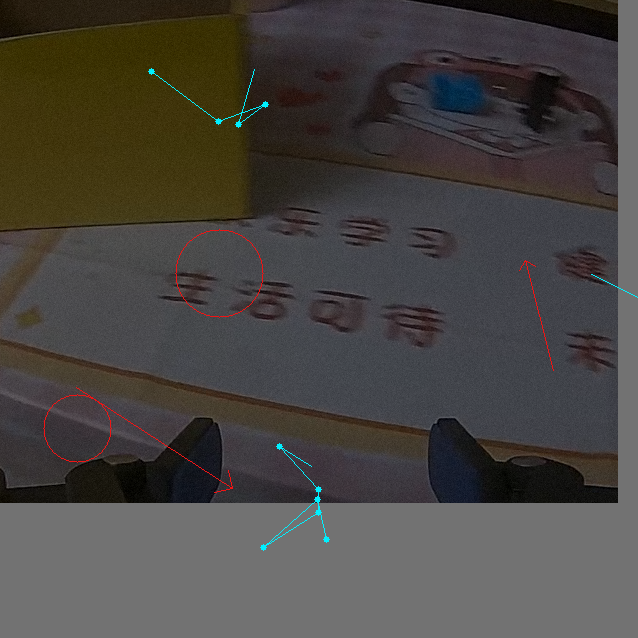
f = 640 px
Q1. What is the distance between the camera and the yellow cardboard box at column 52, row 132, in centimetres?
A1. 31.6

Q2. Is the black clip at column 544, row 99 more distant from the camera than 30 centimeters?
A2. Yes

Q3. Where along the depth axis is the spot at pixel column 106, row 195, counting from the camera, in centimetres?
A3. 34.6

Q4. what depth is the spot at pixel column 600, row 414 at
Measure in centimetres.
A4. 26.4

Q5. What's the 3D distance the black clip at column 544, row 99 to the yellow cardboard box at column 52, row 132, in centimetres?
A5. 33.9

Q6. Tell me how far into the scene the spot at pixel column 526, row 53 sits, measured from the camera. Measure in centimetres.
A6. 58.8

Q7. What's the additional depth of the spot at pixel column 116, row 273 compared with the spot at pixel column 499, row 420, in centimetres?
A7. 6.7

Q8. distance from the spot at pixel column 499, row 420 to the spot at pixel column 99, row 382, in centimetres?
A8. 17.7

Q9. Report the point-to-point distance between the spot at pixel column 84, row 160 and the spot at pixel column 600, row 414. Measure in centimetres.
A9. 28.8

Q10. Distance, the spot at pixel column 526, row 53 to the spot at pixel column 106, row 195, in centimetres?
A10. 43.8

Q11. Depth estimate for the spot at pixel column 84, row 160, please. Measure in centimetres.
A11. 33.0

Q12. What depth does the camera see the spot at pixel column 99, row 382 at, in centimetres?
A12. 27.4

